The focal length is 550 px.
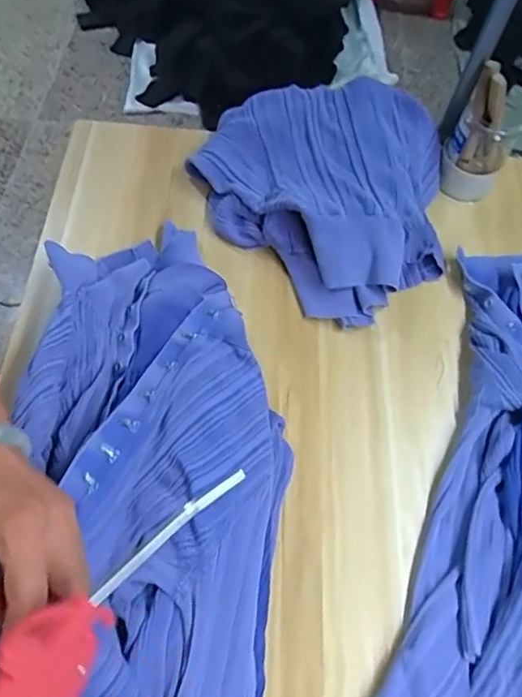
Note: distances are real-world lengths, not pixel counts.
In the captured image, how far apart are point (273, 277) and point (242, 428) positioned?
220 mm

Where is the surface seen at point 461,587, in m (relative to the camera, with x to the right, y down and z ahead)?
(0.180, 0.213, 0.492)

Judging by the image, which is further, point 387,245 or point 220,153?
point 220,153

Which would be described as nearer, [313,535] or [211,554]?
[211,554]

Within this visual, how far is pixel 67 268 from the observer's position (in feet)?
1.91

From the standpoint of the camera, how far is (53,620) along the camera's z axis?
10.69 inches

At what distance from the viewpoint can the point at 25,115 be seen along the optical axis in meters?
1.70

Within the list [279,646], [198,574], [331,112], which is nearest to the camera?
[198,574]

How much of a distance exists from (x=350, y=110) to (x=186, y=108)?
1209 mm

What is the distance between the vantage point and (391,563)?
52.5 cm

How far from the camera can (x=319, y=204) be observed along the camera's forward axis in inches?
24.14

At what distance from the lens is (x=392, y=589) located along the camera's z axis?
1.694 feet

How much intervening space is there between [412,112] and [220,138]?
0.24 m

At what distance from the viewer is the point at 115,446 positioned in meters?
0.46

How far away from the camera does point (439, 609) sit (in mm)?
485

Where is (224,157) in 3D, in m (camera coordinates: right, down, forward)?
(-0.046, -0.236, 0.675)

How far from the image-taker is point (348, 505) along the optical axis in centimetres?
54.4

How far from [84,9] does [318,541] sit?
7.112 ft

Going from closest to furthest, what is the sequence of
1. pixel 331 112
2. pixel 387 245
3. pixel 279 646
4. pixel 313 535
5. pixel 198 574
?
pixel 198 574 < pixel 279 646 < pixel 313 535 < pixel 387 245 < pixel 331 112

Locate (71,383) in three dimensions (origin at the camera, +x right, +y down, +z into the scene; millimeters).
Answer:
(-184, 34, 534)

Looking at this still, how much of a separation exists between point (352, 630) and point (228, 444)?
0.20 m

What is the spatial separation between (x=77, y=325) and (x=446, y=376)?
0.40 m
